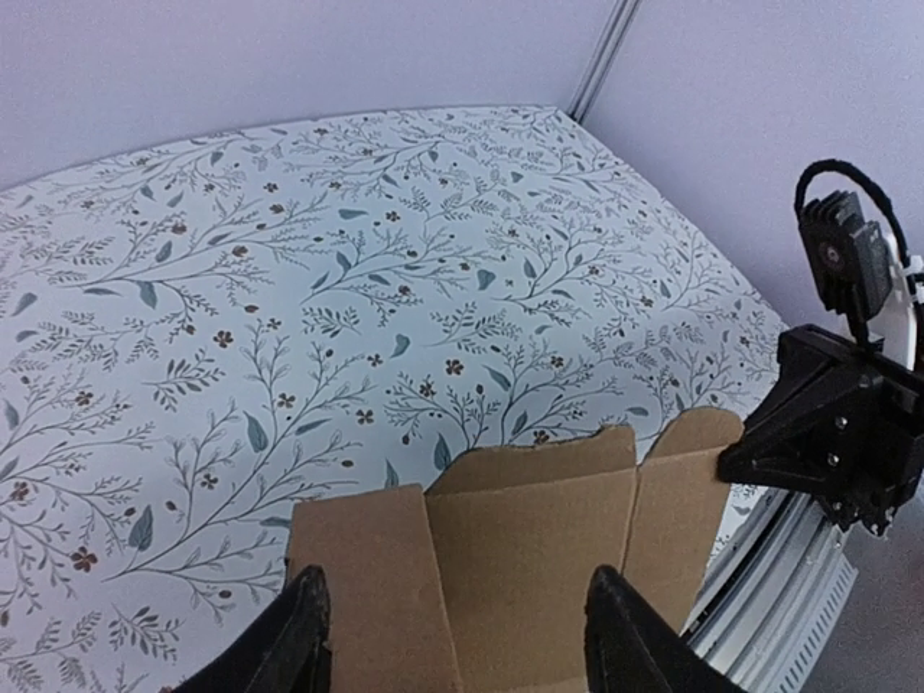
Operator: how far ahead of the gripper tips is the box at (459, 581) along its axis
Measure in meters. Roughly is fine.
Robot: 0.06 meters
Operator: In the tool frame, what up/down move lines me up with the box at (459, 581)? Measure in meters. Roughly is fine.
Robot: Down by 0.08 meters
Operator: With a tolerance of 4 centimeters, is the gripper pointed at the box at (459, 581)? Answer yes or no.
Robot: No
